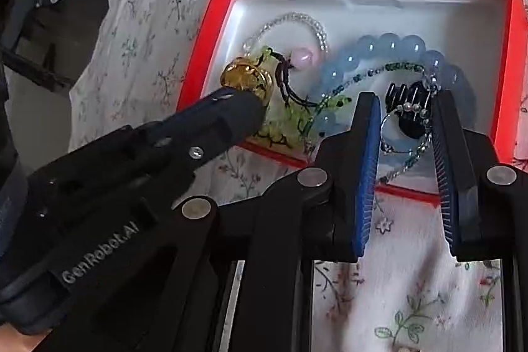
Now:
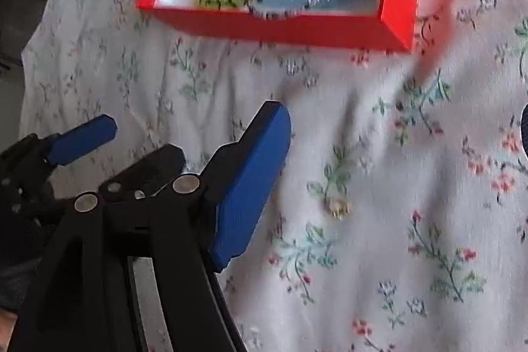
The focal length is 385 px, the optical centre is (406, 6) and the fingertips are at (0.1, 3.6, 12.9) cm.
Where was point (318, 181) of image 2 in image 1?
[387, 327]
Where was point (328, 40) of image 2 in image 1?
[406, 193]
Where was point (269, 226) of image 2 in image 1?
out of view
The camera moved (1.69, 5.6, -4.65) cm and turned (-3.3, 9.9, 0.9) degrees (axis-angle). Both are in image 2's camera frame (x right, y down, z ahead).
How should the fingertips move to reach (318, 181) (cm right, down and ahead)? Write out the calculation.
Match in image 1: (387, 327)
Lens distortion: too large to triangulate
Estimated depth: about 19.6 cm
Right of the camera: about -5.0 cm
Down from the camera: about 9.8 cm
Offset = (right, down, depth) - fingertips = (-5.0, 9.8, 19.6) - (0.1, 3.6, 12.9) = (-5.1, 6.2, 6.7) cm
Is that point where the fingertips would close? no
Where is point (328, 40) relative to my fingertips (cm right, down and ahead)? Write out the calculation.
Match in image 1: (406, 193)
Lens distortion: too large to triangulate
Estimated depth: about 21.2 cm
Right of the camera = (x - centre x) * depth / focal length = (328 - 406) * 21.2 / 385 = -4.3 cm
Down from the camera = (y - centre y) * depth / focal length = (40 - 6) * 21.2 / 385 = 1.9 cm
Offset = (right, down, depth) - fingertips = (-4.3, 1.9, 21.2) - (0.1, 3.6, 12.9) = (-4.4, -1.7, 8.3) cm
Is that point where the fingertips would close? no
